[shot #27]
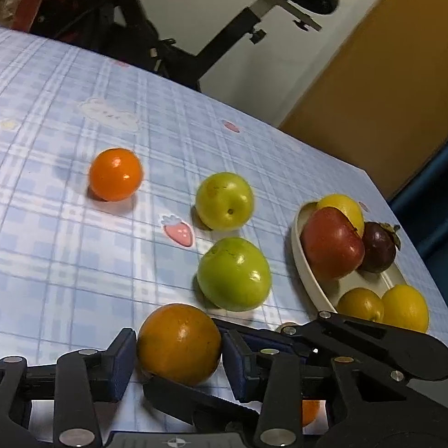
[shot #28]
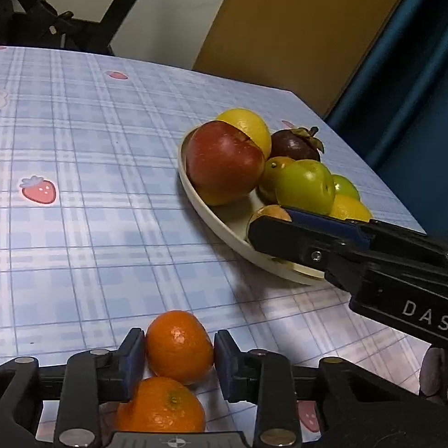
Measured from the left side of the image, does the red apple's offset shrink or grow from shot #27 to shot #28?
shrink

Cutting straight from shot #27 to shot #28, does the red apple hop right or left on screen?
left

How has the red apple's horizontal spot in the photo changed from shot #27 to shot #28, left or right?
left

